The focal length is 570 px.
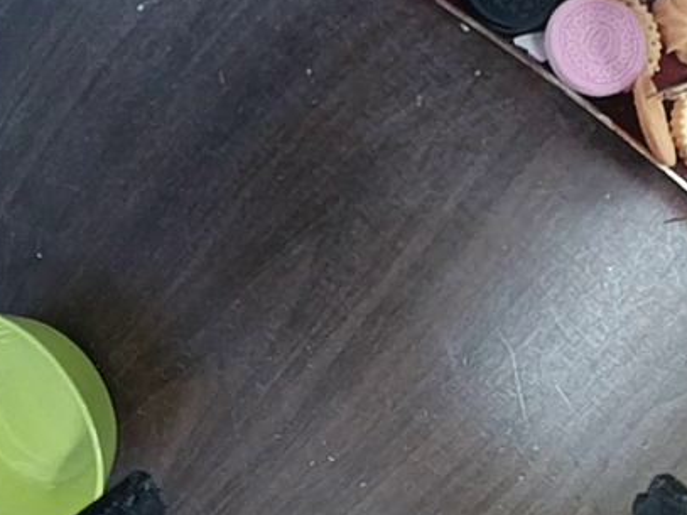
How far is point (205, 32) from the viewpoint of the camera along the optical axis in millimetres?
241

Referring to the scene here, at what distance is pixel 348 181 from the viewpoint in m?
0.243

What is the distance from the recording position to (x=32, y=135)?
0.254 m

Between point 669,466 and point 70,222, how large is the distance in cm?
32.4

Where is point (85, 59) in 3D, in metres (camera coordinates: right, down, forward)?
(-0.128, -0.094, 0.247)

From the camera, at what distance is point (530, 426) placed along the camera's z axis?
0.248 m

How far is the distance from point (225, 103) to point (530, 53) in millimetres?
136

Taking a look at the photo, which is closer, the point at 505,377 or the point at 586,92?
the point at 586,92

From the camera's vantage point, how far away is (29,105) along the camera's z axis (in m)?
0.252

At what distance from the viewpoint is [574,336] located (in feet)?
0.794

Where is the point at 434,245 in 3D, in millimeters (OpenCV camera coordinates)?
(39, -5, 243)

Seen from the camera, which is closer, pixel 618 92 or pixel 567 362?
pixel 618 92

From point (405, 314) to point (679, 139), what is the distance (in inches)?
5.78

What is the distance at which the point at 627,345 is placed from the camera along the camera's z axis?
24.0cm

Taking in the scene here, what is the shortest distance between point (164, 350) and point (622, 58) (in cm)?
24.2

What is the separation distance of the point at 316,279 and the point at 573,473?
0.156 metres

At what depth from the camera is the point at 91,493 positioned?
0.234 meters

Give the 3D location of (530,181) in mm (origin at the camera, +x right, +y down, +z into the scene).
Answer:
(82, -33, 236)

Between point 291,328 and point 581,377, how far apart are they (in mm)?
135

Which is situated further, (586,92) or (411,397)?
(411,397)

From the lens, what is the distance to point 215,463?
0.863ft
